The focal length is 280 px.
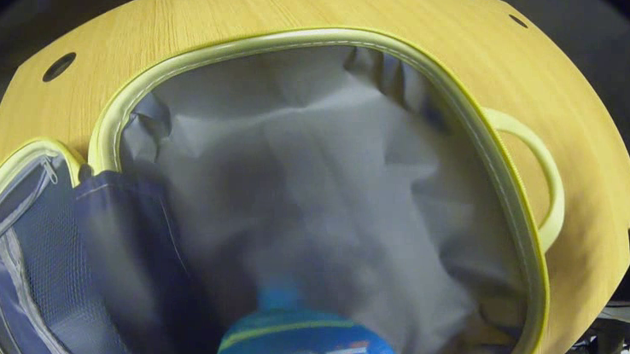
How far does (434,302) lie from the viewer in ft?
0.576

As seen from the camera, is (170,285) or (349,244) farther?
(349,244)

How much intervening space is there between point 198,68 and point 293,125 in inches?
3.39

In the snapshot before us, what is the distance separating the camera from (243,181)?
18.6 cm

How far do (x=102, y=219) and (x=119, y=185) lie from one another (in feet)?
0.074

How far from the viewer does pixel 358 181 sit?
20.4 cm

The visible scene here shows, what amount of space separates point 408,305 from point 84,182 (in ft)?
0.750

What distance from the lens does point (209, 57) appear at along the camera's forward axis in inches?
6.09

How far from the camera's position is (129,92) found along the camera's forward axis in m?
0.131

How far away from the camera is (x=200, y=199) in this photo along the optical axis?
172 mm

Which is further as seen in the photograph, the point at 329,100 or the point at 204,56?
the point at 329,100

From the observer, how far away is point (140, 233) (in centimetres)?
11.6

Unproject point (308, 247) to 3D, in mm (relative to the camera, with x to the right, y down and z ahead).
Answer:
(-4, 54, 180)

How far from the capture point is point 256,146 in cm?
19.6

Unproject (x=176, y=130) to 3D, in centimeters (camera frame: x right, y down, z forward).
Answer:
(-9.6, -4.1, 17.3)

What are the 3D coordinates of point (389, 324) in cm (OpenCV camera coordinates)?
(5.6, 12.0, 16.6)

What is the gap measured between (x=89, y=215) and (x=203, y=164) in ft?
0.305

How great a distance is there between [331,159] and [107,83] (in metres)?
0.316

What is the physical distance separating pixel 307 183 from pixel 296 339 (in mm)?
134

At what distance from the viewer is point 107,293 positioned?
0.089 m
